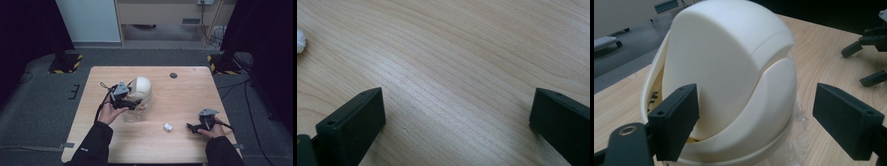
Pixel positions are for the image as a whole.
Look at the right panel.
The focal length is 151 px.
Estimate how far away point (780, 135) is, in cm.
10.1
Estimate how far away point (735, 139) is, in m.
0.082
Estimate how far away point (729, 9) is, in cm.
9.5
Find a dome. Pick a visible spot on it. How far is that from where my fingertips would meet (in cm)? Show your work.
Where the fingertips would meet: pixel (753, 93), depth: about 11.4 cm
Dome: pixel (732, 69), depth: about 8.9 cm
Ahead = object depth - fingertip depth = 8.9 - 11.4 = -2.5 cm
Right of the fingertips: about -1.4 cm
Down from the fingertips: about -1.5 cm
Straight-line distance = sqrt(ahead^2 + right^2 + down^2) = sqrt((-2.5)^2 + (-1.4)^2 + (-1.5)^2) = 3.2 cm
